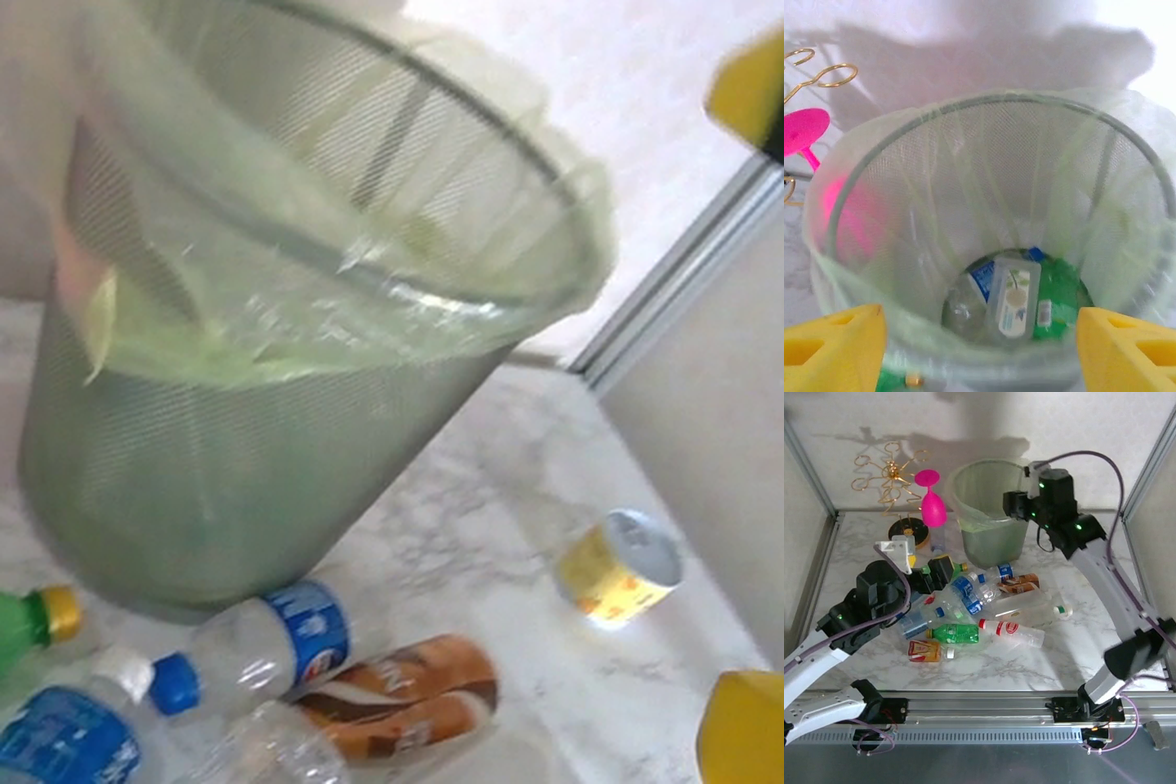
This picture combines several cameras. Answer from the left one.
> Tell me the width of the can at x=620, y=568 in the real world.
0.093 m
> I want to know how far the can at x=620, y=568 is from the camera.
0.615 m
